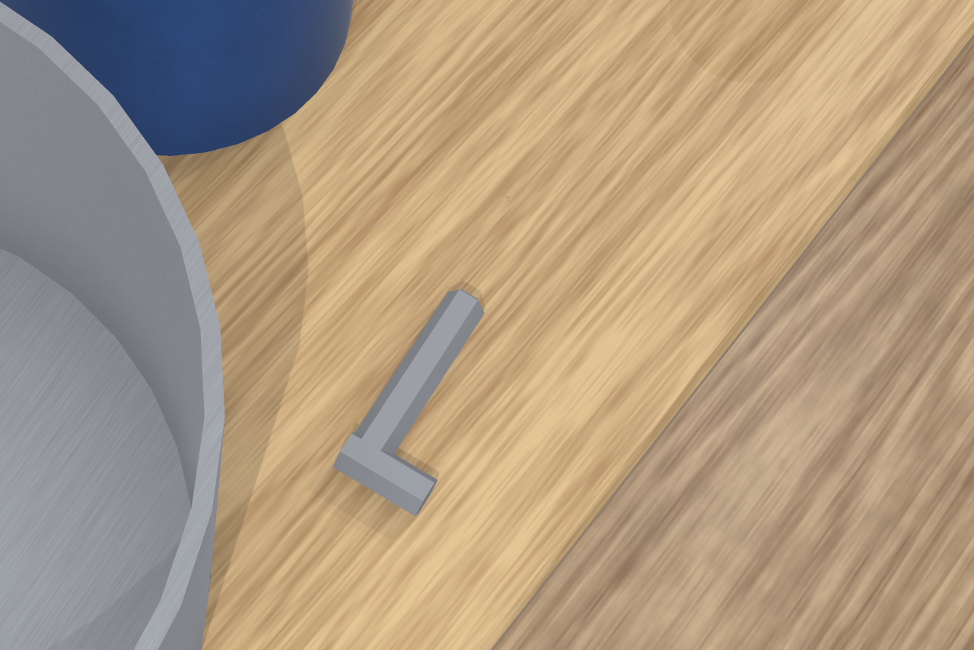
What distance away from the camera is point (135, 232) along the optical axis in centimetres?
29.0

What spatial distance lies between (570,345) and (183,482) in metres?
0.09

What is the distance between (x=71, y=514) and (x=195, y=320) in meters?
0.09

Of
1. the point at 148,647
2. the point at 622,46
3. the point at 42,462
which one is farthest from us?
the point at 622,46

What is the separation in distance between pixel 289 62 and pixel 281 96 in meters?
0.01

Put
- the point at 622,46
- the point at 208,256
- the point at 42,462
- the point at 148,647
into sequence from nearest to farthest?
1. the point at 148,647
2. the point at 42,462
3. the point at 208,256
4. the point at 622,46

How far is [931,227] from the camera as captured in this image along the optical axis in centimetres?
147.7

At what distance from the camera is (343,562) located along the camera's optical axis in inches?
13.44

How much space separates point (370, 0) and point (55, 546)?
0.15m

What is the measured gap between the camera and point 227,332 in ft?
1.18

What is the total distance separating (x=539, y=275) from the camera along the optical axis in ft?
1.23

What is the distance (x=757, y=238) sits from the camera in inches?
15.22

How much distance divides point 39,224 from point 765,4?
0.19 meters

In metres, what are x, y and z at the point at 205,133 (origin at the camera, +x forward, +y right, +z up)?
(0.367, -0.062, 0.042)

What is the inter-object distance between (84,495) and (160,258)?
0.247 ft

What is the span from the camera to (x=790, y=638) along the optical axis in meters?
1.30

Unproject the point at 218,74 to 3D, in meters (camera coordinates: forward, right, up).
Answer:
(0.347, -0.056, 0.052)

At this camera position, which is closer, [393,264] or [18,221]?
[18,221]

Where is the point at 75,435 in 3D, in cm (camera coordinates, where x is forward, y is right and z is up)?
(34.0, -8.4, -2.3)

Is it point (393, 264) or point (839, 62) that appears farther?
point (839, 62)

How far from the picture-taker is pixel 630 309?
0.37m

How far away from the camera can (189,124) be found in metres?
0.36

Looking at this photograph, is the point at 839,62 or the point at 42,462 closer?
the point at 42,462
